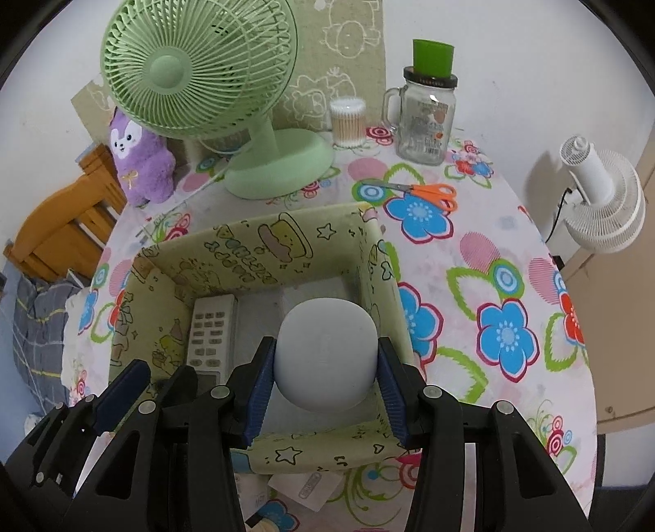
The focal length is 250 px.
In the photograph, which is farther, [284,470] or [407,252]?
[407,252]

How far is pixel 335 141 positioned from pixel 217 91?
0.244 metres

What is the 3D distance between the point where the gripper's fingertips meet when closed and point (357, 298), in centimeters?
7.6

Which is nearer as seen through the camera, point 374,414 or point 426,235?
point 374,414

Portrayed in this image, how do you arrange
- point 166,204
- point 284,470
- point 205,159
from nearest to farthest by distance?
point 284,470 < point 166,204 < point 205,159

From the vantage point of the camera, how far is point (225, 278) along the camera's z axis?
207 millimetres

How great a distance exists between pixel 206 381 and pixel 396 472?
17.6cm

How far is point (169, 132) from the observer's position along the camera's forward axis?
0.651 ft

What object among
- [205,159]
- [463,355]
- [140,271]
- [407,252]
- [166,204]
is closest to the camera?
[140,271]

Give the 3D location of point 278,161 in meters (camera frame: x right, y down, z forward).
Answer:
(-0.067, -0.170, 0.327)

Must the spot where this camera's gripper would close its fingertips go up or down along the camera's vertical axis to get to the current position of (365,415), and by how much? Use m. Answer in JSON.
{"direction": "down", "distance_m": 0.069}

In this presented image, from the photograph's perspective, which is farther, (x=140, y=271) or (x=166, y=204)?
(x=166, y=204)

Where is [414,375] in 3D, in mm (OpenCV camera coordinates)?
(33, 35, 85)

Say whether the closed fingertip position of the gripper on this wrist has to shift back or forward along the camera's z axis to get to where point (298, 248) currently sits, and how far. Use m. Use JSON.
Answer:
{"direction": "forward", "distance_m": 0.057}

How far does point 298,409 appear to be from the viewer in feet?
0.604

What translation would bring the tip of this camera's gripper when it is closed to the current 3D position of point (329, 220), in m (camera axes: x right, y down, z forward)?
(0.001, -0.077, 0.040)

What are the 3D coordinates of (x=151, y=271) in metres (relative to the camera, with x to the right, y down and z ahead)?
(-0.148, -0.008, 0.178)

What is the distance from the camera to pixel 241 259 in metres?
0.192

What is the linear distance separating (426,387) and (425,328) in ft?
0.485

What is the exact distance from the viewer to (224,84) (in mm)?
152

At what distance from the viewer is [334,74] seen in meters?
0.312

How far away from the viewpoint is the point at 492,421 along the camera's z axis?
0.057 meters

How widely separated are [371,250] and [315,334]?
0.219ft

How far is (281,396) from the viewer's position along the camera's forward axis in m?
0.191

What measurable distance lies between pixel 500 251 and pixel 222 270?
0.961ft

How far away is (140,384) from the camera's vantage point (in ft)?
0.370

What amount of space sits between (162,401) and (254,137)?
33.4 centimetres
